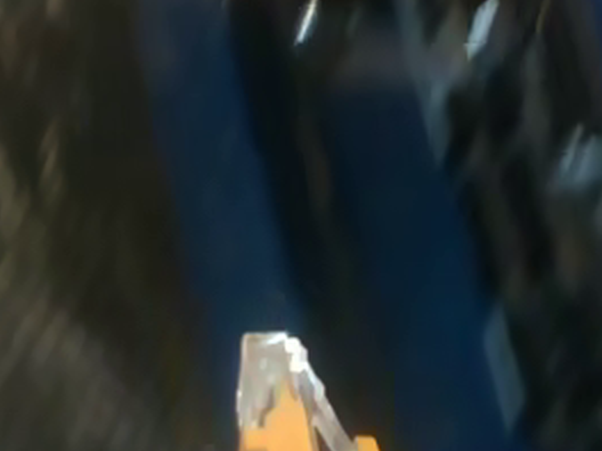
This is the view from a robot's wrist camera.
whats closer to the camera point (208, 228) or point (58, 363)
Point (58, 363)
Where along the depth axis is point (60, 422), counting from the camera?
20.4 inches
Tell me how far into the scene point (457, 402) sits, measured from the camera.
23.4 inches
